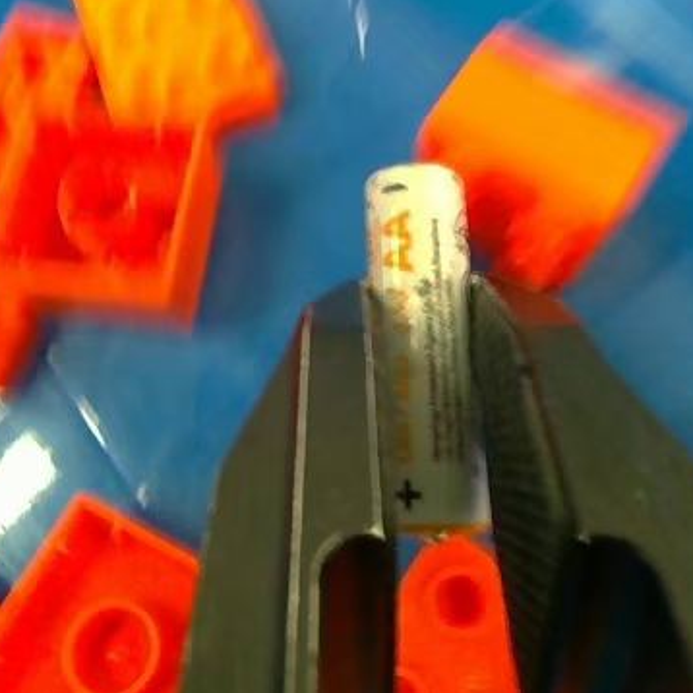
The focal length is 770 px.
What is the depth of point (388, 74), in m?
0.156
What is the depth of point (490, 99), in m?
0.127
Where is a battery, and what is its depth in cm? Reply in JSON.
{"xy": [417, 206], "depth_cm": 10.2}
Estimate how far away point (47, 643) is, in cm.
11.4
